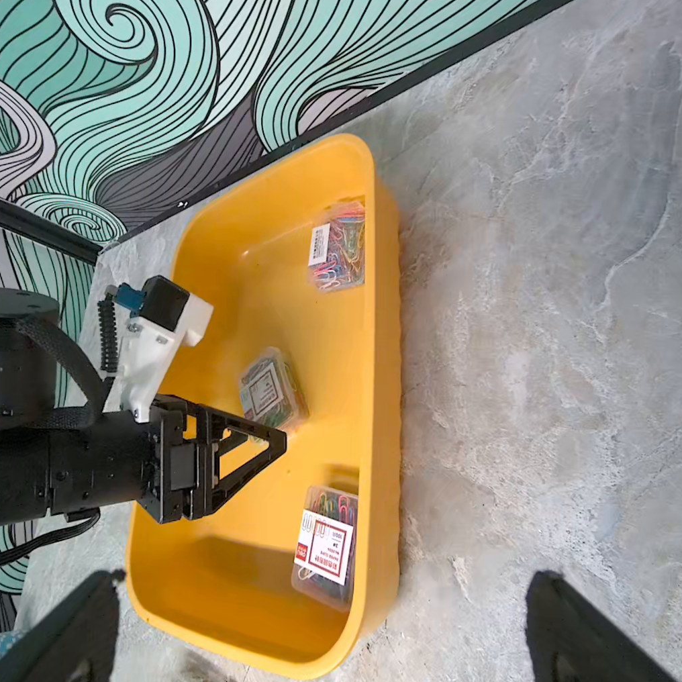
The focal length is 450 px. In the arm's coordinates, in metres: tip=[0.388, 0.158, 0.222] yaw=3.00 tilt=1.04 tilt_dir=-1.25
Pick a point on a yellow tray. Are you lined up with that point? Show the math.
Yellow tray: at (211, 590)
Where the gripper would land if it went straight down: (556, 574)
Error right in the image ≈ -0.266 m
Error up in the image ≈ -0.017 m
Image right, in the arm's axes = (cos(yaw), sin(yaw)) = (cos(3.00), sin(3.00)) = (-0.990, 0.141)
Image up, in the arm's axes = (-sin(yaw), cos(yaw)) = (-0.141, -0.990)
Move = error right × image right + error up × image up = -0.266 × (-0.990, 0.141) + (-0.017) × (-0.141, -0.990) = (0.266, -0.021) m
New position = tip + move = (0.388, 0.158) + (0.266, -0.021) = (0.654, 0.137) m
Distance to move = √(0.266² + (-0.021)²) = 0.267 m
Lined up (within 0.02 m)? 0.267 ≥ 0.02, so no
